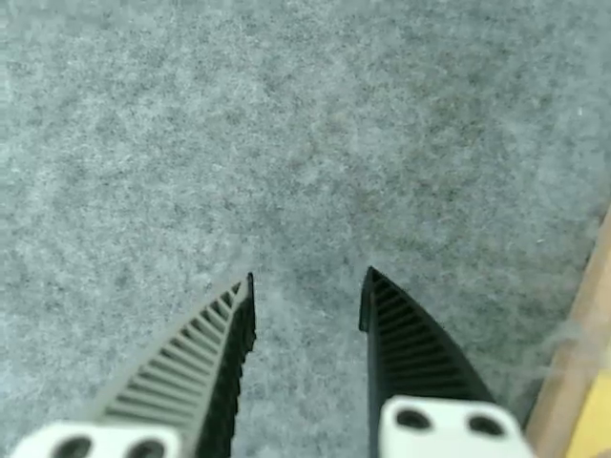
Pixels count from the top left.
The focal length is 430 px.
Question: Give the depth of the point at <465, 58> relative to the camera.
[1] 166 mm
[2] 86 mm
Answer: [1] 166 mm

Question: What is the distance between the camera and the point at <107, 355>?
[1] 277 mm
[2] 157 mm
Answer: [2] 157 mm

Question: What is the distance between the camera and the point at <243, 236>?
[1] 83 mm
[2] 158 mm
[3] 302 mm
Answer: [2] 158 mm

Question: What distance is the point at <584, 245> from the camera at?
[1] 261 mm
[2] 162 mm
Answer: [2] 162 mm

Question: Guess how far the point at <327, 404> is from the lens.
[1] 92 mm
[2] 157 mm
[3] 266 mm
Answer: [2] 157 mm

Question: From the viewpoint of this shot, is the point at <61, 28> under 290 mm away?
[1] Yes
[2] No
Answer: [1] Yes

Question: Quick check: how far is the point at <327, 404> from the point at <243, 236>?
[1] 47 mm
[2] 68 mm
Answer: [2] 68 mm

Question: So how far away from us is the point at <170, 274> in this picture?
[1] 158 mm
[2] 105 mm
Answer: [1] 158 mm

